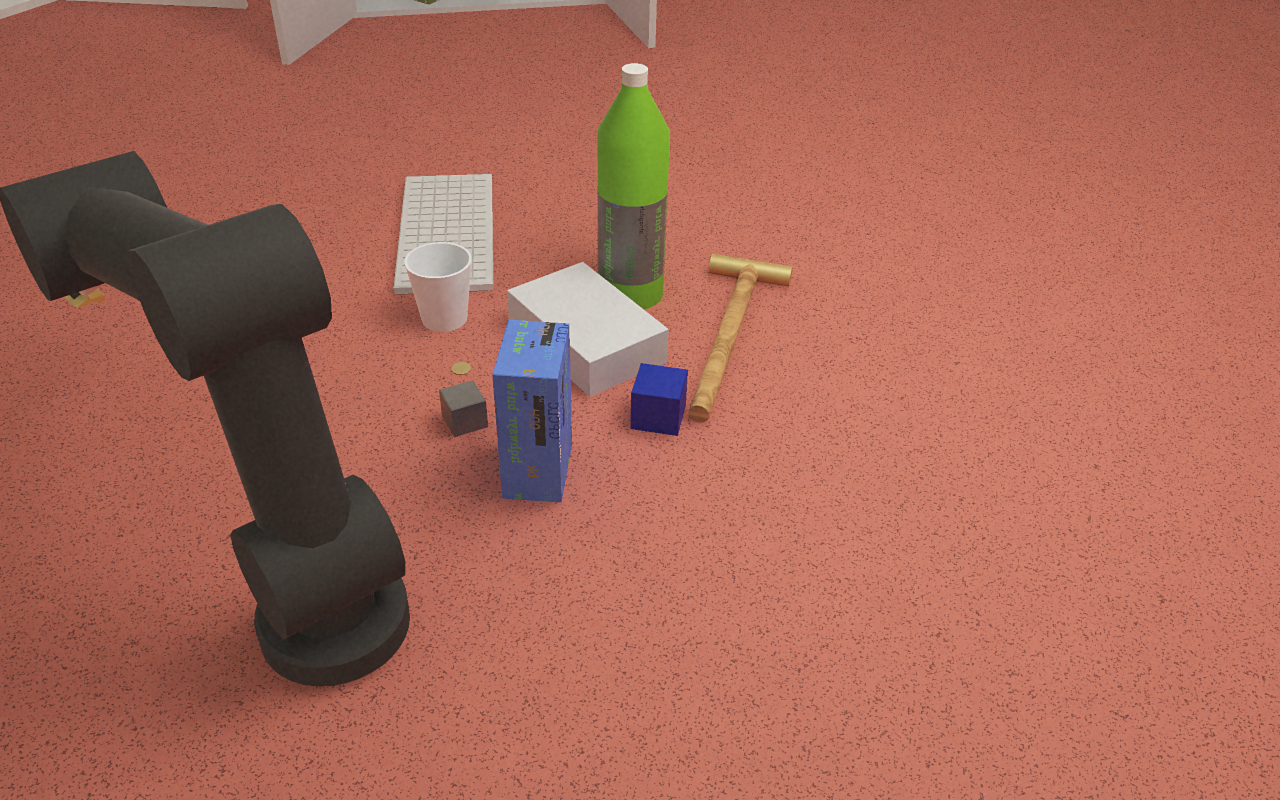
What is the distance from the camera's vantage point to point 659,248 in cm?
140.8

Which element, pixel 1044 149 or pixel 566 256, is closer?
pixel 566 256

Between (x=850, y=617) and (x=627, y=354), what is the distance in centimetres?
42.0

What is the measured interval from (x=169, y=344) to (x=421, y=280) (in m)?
0.527

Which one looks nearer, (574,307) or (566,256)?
(574,307)

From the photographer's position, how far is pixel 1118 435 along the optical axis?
127.8cm

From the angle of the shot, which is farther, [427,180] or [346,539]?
[427,180]

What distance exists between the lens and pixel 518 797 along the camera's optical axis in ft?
2.988

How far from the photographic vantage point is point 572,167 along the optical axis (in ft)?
5.729

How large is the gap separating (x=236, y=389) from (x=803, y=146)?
1.200 meters

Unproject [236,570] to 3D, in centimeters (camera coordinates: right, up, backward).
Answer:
(-39.7, -16.8, -109.2)

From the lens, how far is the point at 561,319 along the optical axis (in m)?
1.340

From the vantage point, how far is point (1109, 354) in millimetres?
1398

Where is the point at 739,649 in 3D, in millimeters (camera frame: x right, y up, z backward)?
(93, -232, -1031)

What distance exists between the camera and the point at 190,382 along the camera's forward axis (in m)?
1.315

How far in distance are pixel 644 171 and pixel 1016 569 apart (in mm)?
615

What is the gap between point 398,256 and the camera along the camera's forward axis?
4.956ft
